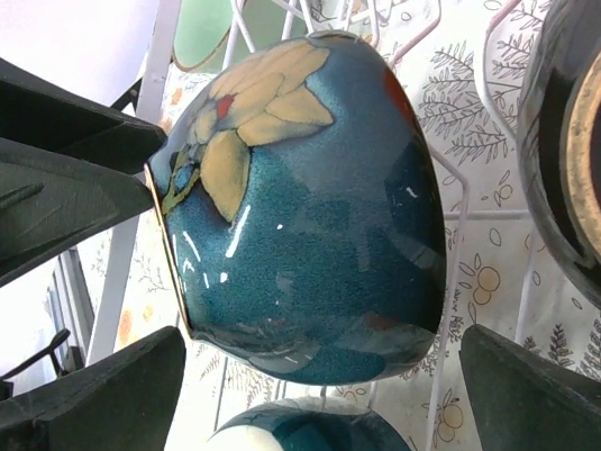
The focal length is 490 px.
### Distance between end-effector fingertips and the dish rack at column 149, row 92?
approx. 5.7 inches

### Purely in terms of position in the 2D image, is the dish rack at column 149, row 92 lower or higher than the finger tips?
higher

